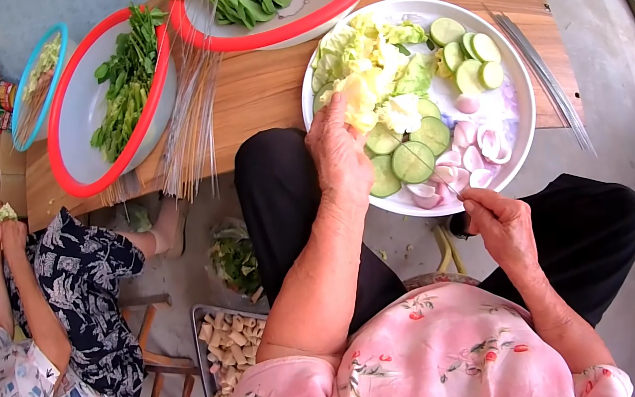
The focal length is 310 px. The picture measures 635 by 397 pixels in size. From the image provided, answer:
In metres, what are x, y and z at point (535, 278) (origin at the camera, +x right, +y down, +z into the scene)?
(0.236, 0.085, 0.264)

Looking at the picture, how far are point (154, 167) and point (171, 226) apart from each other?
331 mm

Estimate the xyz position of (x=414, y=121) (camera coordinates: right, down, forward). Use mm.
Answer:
(134, -111, 410)

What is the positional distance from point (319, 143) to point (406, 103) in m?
0.166

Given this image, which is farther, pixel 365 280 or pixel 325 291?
pixel 365 280

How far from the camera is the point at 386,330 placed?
0.290m

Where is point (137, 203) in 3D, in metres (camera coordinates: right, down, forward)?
(-0.618, 0.005, 0.915)

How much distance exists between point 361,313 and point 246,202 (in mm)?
189

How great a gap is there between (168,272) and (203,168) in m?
0.557

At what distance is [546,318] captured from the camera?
25.2cm

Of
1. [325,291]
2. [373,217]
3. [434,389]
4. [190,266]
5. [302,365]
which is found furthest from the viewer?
[190,266]

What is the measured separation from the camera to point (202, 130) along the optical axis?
517 mm

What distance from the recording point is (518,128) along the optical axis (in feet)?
1.286

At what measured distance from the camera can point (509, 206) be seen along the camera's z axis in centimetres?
28.0

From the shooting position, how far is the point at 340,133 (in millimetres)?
322

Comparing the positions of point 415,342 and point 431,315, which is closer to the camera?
point 415,342

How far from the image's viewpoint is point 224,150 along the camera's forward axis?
50.7cm

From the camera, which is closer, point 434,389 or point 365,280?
point 434,389

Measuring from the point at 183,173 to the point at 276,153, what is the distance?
10.66 inches

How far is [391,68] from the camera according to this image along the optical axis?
42.4 centimetres

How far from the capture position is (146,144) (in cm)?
47.9

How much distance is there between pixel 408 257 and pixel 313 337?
1.653 feet

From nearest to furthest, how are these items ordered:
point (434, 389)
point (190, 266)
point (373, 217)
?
point (434, 389), point (373, 217), point (190, 266)
